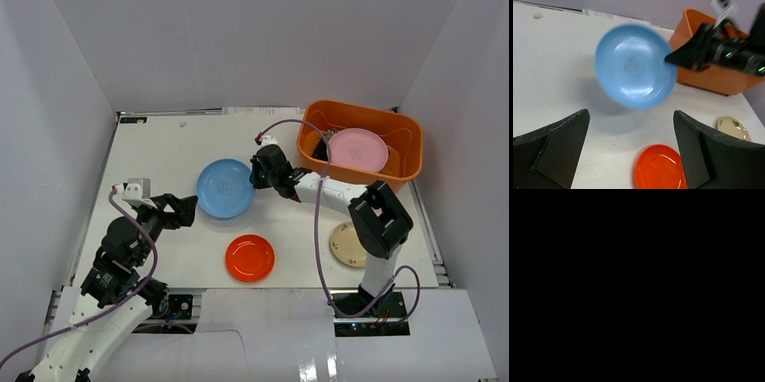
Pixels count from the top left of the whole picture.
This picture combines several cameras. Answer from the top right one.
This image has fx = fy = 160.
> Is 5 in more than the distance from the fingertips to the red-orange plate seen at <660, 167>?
No.
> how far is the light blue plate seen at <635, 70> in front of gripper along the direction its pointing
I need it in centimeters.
20.2 cm.
